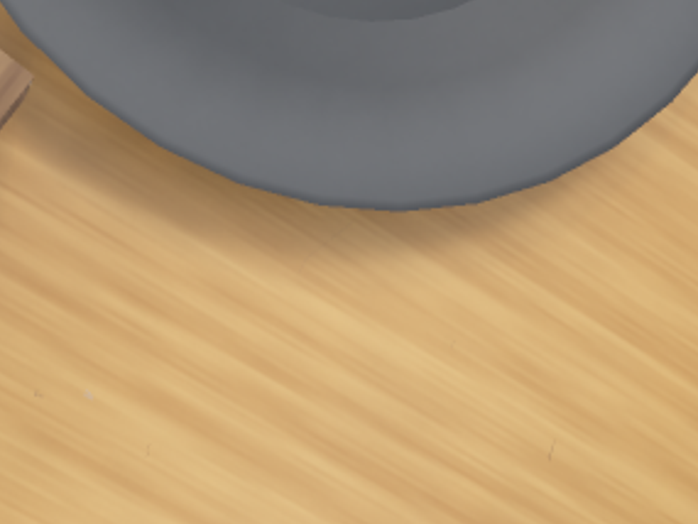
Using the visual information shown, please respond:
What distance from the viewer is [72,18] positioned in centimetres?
29.8

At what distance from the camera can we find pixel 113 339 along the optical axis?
1.050 ft

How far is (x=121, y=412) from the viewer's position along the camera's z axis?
0.32 metres

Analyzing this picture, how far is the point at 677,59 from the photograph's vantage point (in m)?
0.35

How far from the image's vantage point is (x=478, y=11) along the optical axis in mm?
350
